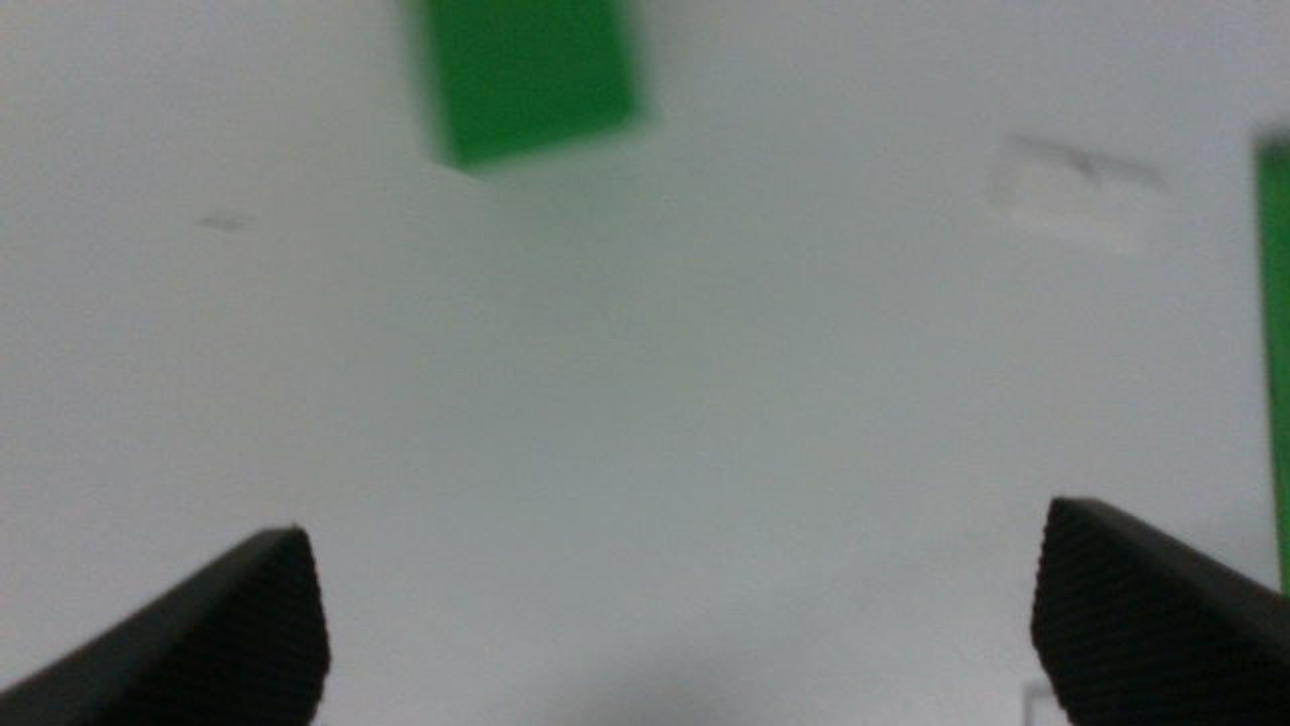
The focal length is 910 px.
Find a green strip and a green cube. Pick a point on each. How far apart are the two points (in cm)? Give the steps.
Green strip: pixel (1276, 343), depth ~ 28.8 cm
Green cube: pixel (529, 77), depth ~ 21.5 cm
Offset across the image ~ 23.6 cm
Depth offset = 28.8 - 21.5 = 7.3 cm
Total distance = sqrt(offset across the image**2 + depth offset**2) = sqrt(23.6**2 + 7.3**2) = 24.7 cm
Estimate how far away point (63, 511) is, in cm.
27.6
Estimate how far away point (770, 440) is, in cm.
28.3
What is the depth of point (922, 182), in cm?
27.4
